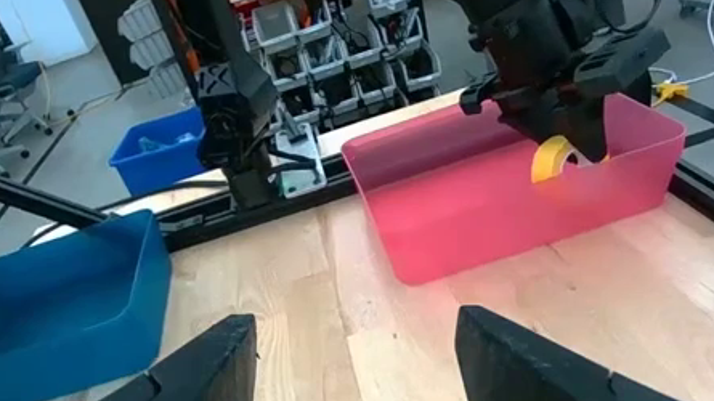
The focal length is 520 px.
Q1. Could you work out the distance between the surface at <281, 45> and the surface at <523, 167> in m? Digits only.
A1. 1.67

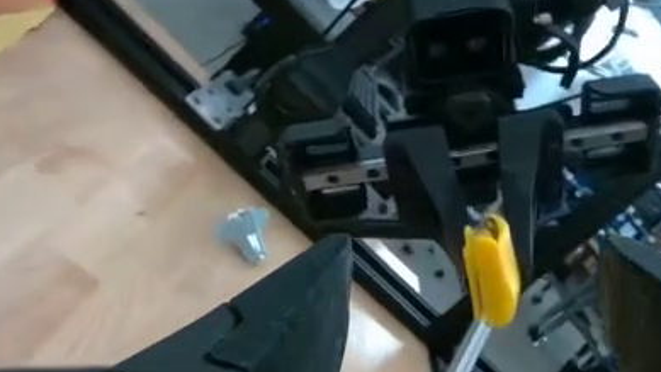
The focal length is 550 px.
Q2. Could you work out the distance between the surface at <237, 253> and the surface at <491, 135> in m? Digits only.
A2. 0.34

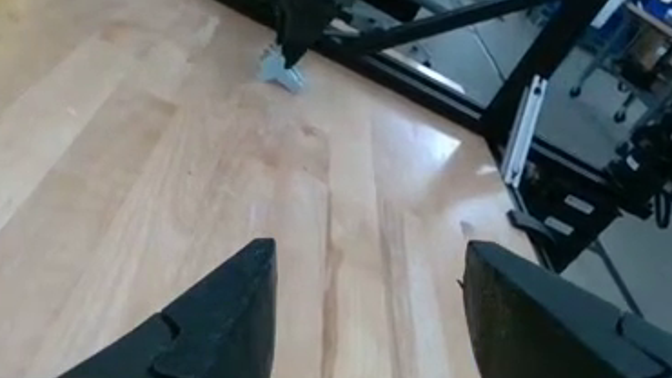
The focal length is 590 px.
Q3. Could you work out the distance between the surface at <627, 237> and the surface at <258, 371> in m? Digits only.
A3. 3.73

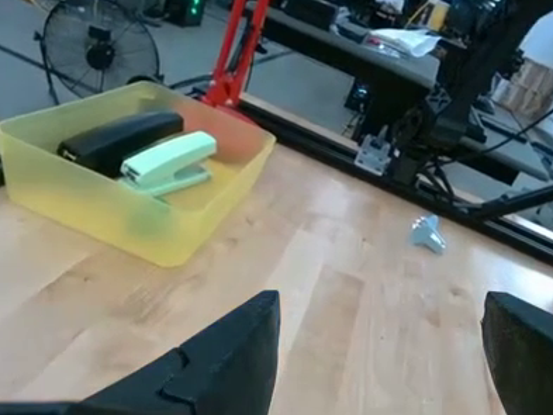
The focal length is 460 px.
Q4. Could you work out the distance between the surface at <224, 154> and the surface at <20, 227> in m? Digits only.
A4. 0.28

